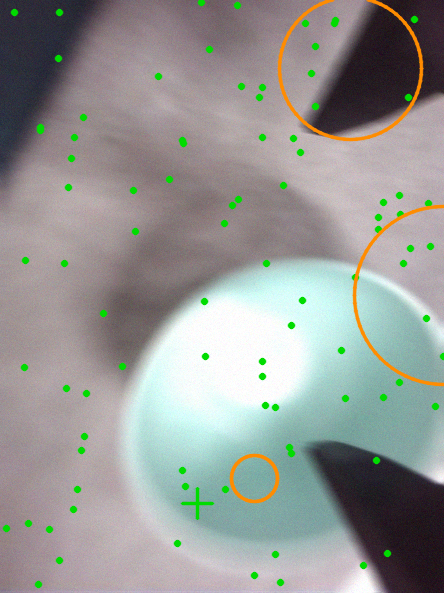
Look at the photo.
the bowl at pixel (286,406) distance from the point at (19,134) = 16.2 centimetres
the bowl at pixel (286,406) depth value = 20.0 centimetres
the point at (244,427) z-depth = 19.5 centimetres
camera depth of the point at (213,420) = 19.0 centimetres
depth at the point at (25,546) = 20.7 centimetres
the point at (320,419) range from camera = 19.7 centimetres
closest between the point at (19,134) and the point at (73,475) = the point at (19,134)
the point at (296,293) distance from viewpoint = 18.7 centimetres
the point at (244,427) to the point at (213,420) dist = 1.6 centimetres
